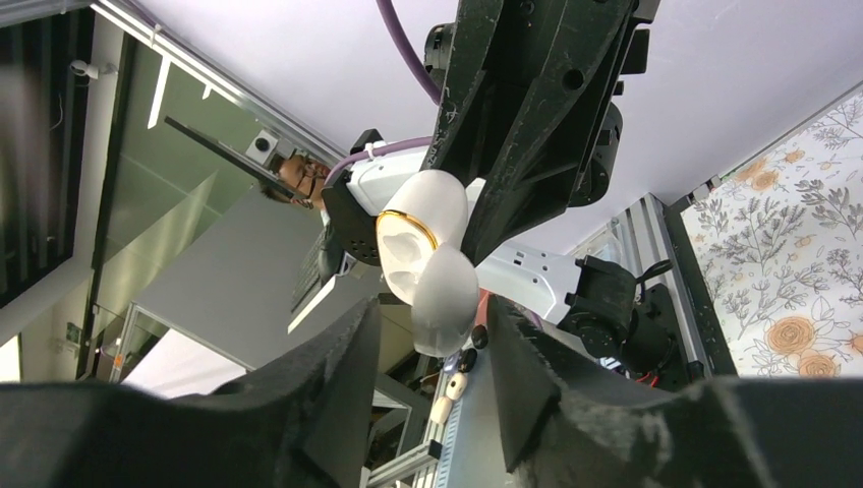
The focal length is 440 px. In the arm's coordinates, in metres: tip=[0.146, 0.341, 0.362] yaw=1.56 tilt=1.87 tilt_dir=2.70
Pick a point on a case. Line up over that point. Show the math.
Case: at (425, 255)
Where the gripper would land: (433, 302)
Error right in the image ≈ 0.016 m
Error up in the image ≈ -0.010 m, after correcting for the viewing angle (in raw pixels, the point is above the landing spot)
Image right, in the arm's axes = (cos(yaw), sin(yaw)) = (cos(1.56), sin(1.56)) = (0.011, 1.000)
Image up, in the arm's axes = (-sin(yaw), cos(yaw)) = (-1.000, 0.011)
Move = error right * image right + error up * image up = 0.016 * (0.011, 1.000) + (-0.010) * (-1.000, 0.011) = (0.010, 0.016) m
Target = tip + move = (0.146, 0.341) + (0.010, 0.016) = (0.156, 0.357) m
Length of the move = sqrt(0.010^2 + 0.016^2) = 0.019 m
Lined up already (within 0.02 m)? 0.019 < 0.02, so yes
